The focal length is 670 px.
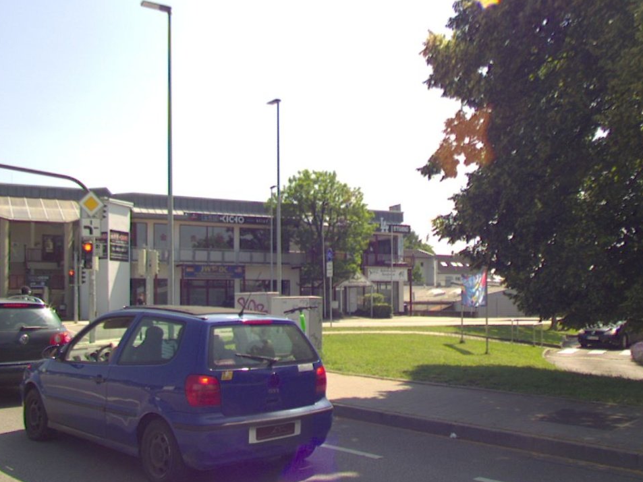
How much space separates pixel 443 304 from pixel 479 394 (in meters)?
53.9

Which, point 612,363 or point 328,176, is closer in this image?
point 612,363

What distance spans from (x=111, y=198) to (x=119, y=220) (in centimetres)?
463

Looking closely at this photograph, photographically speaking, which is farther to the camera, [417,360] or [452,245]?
[417,360]

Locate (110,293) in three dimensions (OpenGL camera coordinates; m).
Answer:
(-13.82, -3.35, -43.67)

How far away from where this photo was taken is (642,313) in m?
9.73

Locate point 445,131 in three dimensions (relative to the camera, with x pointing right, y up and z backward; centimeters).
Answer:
(193, 166, -1065)

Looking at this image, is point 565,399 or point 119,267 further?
point 119,267

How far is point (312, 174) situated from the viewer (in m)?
52.0

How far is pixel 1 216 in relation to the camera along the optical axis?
4380 cm

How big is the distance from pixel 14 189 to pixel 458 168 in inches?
1716

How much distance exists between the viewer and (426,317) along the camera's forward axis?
202 ft

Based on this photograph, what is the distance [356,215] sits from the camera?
5000 cm

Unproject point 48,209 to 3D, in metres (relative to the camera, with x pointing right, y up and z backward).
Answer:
(-19.80, 2.16, -48.50)

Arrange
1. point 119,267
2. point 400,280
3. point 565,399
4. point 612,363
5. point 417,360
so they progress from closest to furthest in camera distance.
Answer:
point 565,399, point 417,360, point 612,363, point 119,267, point 400,280

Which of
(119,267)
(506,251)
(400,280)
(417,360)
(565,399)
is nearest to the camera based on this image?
(565,399)

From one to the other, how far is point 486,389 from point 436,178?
3.63m

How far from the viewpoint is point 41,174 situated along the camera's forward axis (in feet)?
67.7

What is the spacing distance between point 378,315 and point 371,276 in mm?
5622

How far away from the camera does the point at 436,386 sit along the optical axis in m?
10.2

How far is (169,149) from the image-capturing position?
18372 millimetres

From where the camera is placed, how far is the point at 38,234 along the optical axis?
2015 inches

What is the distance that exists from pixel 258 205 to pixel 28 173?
3313cm
